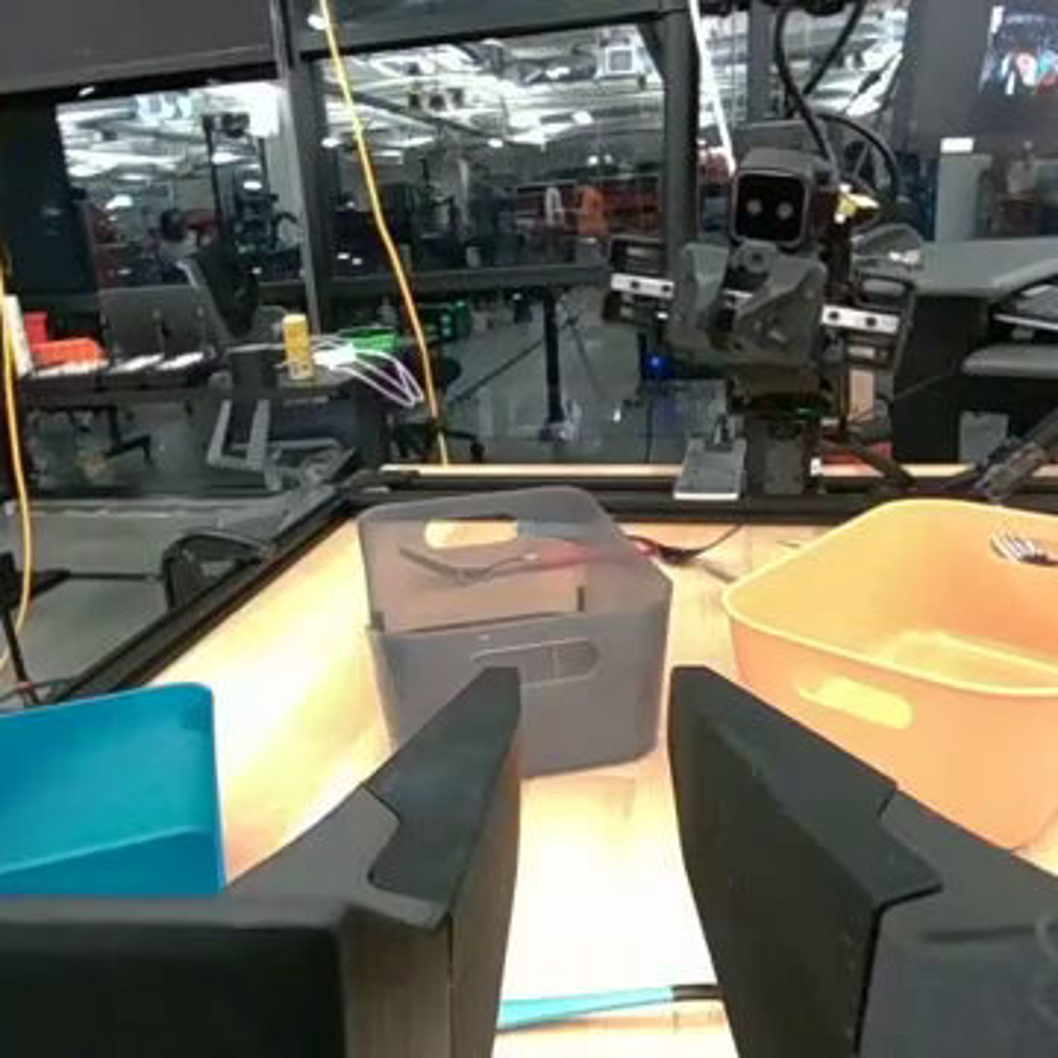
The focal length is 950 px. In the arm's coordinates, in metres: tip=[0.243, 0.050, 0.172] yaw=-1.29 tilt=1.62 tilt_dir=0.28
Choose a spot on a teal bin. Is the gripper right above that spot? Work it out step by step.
Teal bin: at (45, 803)
Going straight down, the gripper lands: below the image
Offset right in the image ~ -0.210 m
Offset up in the image ~ 0.242 m
Image right, in the arm's axes = (cos(yaw), sin(yaw)) = (cos(-1.29), sin(-1.29)) = (0.277, -0.961)
Image up, in the arm's axes = (-sin(yaw), cos(yaw)) = (0.961, 0.277)
Move = offset right * image right + offset up * image up = -0.210 * (0.277, -0.961) + 0.242 * (0.961, 0.277) = (0.174, 0.269) m
Target = tip + move = (0.243, 0.050) + (0.174, 0.269) = (0.417, 0.319) m
Length of the move = sqrt(0.174**2 + 0.269**2) = 0.320 m
Lined up (within 0.02 m)? 0.320 >= 0.02, so no
